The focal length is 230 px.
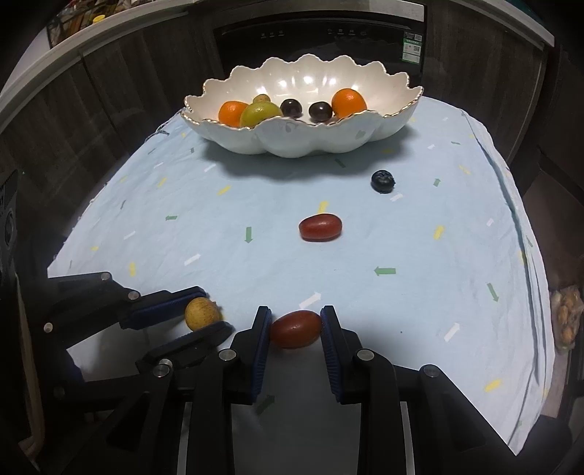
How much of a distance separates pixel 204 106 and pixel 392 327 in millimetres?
314

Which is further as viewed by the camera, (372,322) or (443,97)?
(443,97)

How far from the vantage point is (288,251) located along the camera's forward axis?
158 millimetres

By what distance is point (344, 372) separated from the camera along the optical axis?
0.237ft

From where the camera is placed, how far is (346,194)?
18.1 centimetres

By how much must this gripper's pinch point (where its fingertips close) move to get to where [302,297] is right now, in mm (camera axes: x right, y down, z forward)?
(3, -8, 9)

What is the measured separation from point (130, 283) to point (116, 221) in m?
0.104

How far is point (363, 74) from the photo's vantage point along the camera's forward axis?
0.827 feet

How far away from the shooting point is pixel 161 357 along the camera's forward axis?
0.291 ft

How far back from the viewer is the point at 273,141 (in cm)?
16.0

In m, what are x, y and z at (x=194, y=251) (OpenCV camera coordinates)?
(-0.081, 0.000, 0.167)

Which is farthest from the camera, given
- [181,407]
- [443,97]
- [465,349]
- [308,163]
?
[443,97]

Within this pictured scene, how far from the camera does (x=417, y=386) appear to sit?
0.062 metres

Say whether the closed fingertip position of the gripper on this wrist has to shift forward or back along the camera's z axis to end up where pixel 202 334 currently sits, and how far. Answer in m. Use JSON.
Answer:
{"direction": "back", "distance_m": 0.020}

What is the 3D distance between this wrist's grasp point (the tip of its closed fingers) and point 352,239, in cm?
6.6

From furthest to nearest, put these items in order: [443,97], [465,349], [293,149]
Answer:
[443,97] → [293,149] → [465,349]

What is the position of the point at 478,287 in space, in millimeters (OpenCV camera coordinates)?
(132, 26, 121)

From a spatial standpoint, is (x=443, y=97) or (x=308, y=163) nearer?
(x=308, y=163)

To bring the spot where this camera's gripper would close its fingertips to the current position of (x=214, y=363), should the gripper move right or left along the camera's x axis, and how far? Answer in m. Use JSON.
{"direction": "left", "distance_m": 0.031}

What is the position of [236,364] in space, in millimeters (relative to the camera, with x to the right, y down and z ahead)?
(-22, 43, 75)

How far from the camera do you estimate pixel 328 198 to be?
181mm

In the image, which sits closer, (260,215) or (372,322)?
(372,322)

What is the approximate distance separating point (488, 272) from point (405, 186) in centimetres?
10.5

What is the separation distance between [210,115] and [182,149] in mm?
63

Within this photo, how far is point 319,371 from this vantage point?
0.370 ft

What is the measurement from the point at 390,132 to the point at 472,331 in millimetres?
183

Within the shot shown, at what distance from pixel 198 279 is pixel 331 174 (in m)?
0.145
